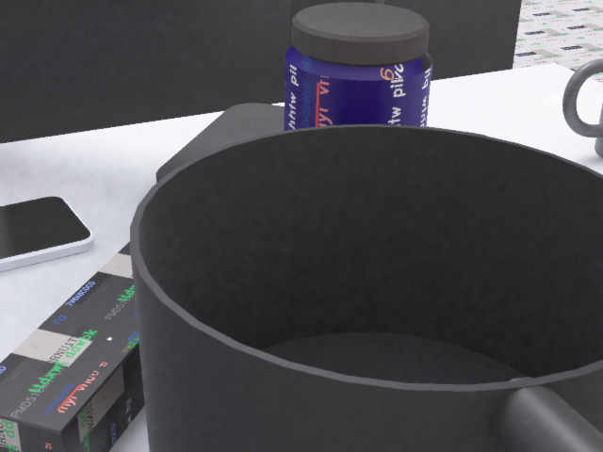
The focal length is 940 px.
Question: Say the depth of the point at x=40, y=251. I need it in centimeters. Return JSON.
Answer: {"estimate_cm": 53.7}

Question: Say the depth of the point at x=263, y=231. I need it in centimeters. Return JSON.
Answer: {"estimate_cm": 43.5}

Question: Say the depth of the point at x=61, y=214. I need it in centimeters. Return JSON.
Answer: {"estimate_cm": 57.8}

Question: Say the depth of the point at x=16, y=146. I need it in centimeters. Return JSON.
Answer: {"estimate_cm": 69.1}

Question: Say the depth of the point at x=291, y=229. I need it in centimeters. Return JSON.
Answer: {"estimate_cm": 44.3}

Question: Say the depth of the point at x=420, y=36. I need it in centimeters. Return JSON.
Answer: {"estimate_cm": 45.8}

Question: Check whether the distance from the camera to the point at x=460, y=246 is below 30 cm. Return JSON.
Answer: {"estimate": false}

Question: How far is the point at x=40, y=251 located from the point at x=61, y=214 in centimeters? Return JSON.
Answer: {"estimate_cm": 4.6}

